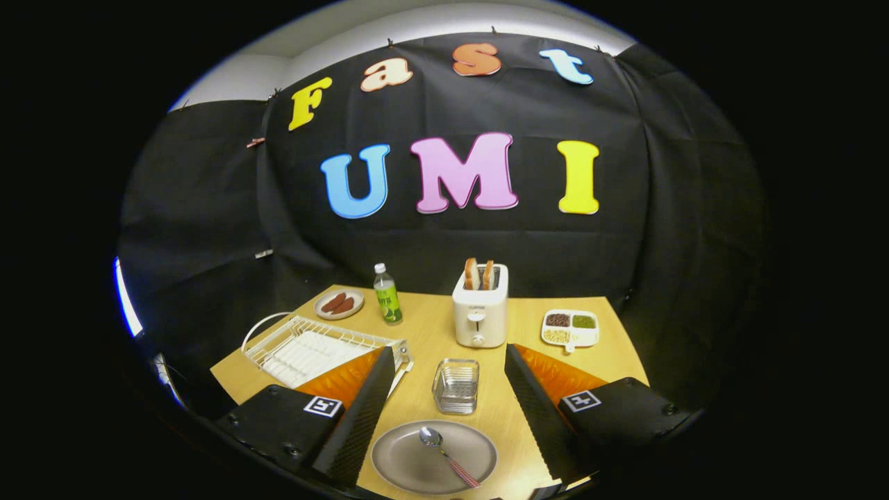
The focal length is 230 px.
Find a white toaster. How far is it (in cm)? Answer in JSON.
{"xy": [480, 304], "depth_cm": 47.5}
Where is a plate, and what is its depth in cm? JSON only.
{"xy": [353, 294], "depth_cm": 82.5}
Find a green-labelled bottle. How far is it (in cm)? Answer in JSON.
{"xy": [384, 283], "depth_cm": 61.0}
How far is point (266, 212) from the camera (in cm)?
87.4
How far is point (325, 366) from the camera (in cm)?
45.0
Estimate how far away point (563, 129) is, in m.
0.61
